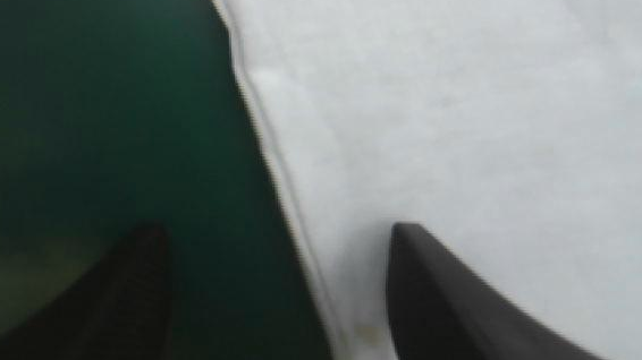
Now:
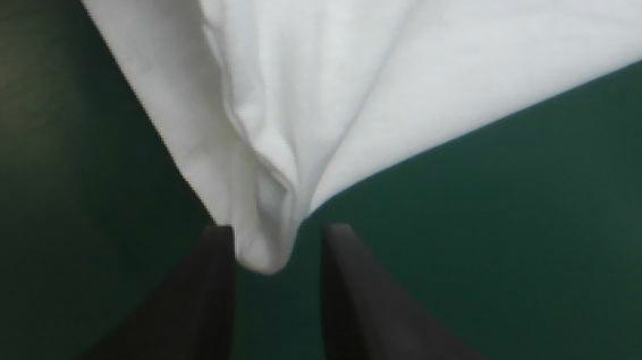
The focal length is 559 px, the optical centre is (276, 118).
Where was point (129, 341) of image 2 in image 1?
on the gripper
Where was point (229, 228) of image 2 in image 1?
on the gripper
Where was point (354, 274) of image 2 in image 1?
on the gripper
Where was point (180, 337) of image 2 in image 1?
on the gripper
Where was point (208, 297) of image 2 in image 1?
on the gripper
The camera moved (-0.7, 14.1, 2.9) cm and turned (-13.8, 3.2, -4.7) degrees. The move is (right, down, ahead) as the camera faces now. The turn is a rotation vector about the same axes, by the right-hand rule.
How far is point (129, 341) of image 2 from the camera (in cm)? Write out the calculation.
Match in image 1: it moves with the camera, so can't triangulate
Depth ≈ 7.5 cm
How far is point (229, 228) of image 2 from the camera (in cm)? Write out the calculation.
Match in image 1: it moves with the camera, so can't triangulate
Depth ≈ 11.4 cm
